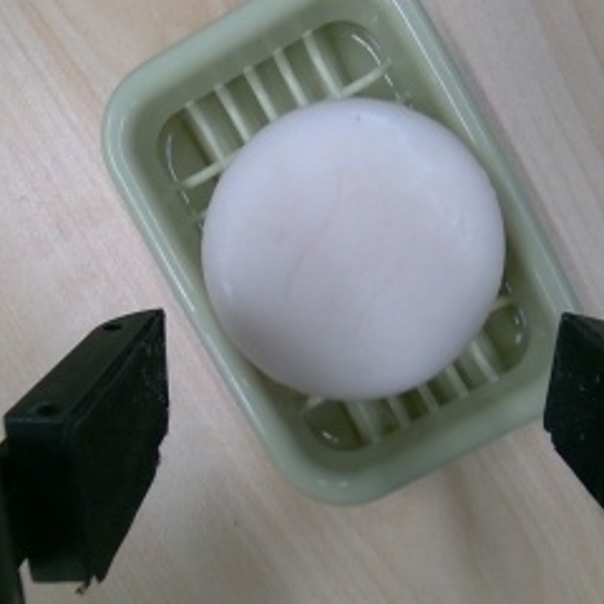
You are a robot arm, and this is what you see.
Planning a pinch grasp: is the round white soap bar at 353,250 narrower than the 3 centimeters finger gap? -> no
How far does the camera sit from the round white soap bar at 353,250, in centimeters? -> ~11.1 centimeters
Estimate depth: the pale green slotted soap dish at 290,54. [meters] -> ~0.142 meters
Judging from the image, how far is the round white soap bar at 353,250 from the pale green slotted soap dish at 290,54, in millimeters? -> ~64 millimeters
